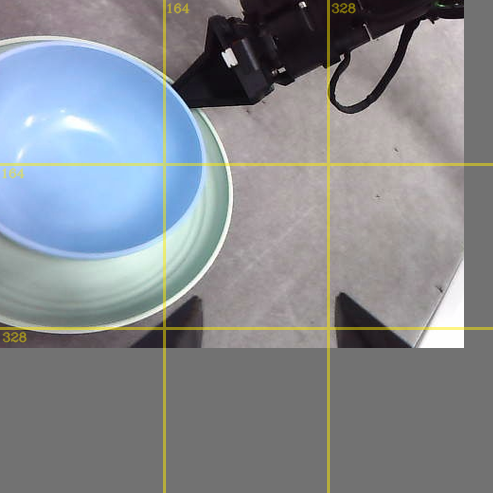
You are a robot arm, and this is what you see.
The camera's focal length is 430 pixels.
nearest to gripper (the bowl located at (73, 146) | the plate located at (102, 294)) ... the plate
